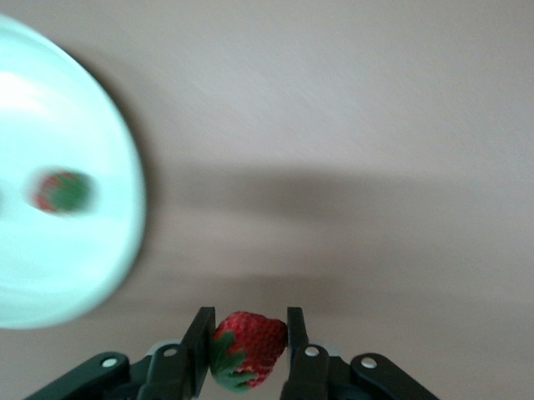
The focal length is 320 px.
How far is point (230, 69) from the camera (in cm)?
20.6
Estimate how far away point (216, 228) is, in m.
0.225
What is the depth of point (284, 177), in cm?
21.6
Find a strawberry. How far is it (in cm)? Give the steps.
Location: (247, 347)
Opposite edges: (211, 344), (276, 360)
Apparent size = √((276 − 211)² + (360 − 344)²) = 67 px
Actual size ≈ 2.8 cm
Depth = focal length × actual size ÷ apparent size = 320 × 2.8 ÷ 67 = 13.4 cm
